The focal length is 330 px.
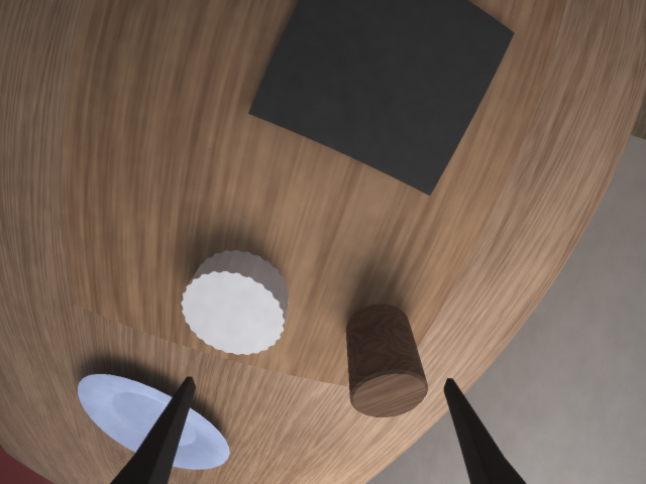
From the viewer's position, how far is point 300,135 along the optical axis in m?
0.15

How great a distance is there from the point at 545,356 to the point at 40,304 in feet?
2.42

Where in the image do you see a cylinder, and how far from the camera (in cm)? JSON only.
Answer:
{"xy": [384, 362], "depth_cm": 15.2}

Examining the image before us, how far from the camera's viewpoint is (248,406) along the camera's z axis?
0.25 meters

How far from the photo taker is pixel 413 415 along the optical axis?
0.833ft

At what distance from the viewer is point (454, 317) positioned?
0.670ft

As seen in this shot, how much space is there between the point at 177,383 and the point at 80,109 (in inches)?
8.57

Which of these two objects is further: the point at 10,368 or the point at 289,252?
the point at 10,368

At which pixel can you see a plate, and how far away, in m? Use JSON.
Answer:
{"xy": [140, 414], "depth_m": 0.263}

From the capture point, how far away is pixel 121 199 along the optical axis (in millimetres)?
168

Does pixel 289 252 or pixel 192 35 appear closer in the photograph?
pixel 192 35

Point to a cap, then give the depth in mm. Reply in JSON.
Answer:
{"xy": [236, 303], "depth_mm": 169}

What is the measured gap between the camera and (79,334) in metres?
0.22

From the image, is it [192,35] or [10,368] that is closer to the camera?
[192,35]

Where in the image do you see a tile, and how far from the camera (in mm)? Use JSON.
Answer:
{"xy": [384, 80], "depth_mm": 136}

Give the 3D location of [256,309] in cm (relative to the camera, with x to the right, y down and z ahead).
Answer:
(-3.5, 3.6, 17.1)

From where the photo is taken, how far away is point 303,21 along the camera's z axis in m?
0.12

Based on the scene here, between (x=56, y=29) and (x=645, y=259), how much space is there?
2.349 feet

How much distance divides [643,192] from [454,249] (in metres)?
0.51

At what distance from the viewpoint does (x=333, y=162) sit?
0.16 meters

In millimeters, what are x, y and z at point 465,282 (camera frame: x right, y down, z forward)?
(89, 25, 192)
